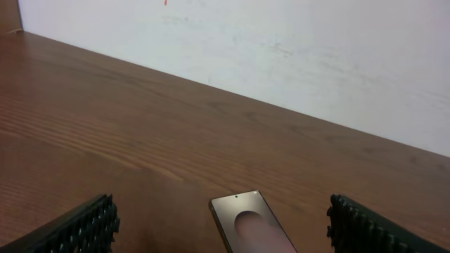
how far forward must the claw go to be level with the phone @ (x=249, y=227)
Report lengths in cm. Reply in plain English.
Along the gripper's pointing direction, the phone @ (x=249, y=227) lies ahead of the fingertips by 11.9 centimeters.
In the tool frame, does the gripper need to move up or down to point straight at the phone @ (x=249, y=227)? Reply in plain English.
In the gripper's own frame, pointing straight at the phone @ (x=249, y=227) requires the gripper to move down.
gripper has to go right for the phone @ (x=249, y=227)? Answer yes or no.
yes
